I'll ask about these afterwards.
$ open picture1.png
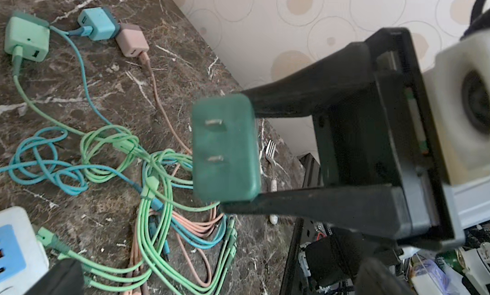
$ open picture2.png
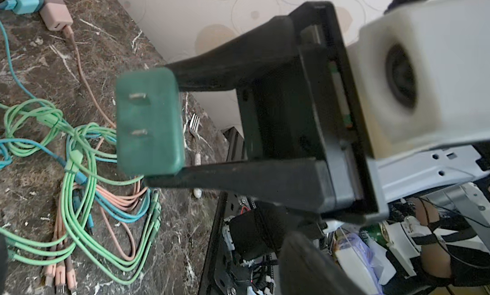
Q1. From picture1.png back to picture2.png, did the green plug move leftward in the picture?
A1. yes

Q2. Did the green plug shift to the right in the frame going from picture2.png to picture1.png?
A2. yes

